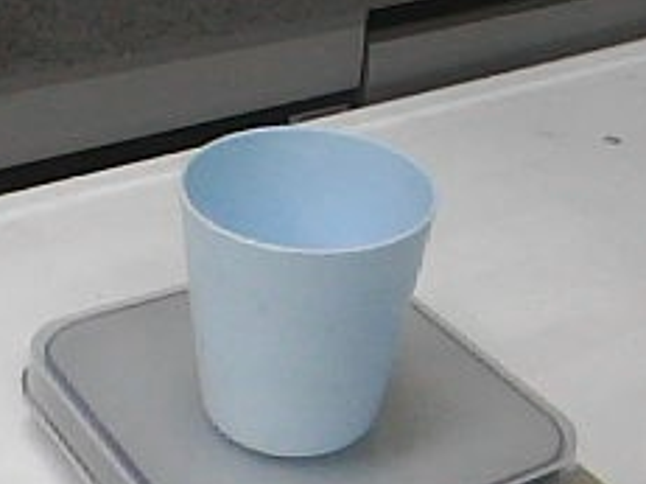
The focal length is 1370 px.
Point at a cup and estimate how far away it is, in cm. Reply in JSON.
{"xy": [306, 216], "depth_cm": 44.5}
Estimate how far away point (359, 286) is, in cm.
38.1
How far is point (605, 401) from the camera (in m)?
0.523
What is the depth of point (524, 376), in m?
0.534
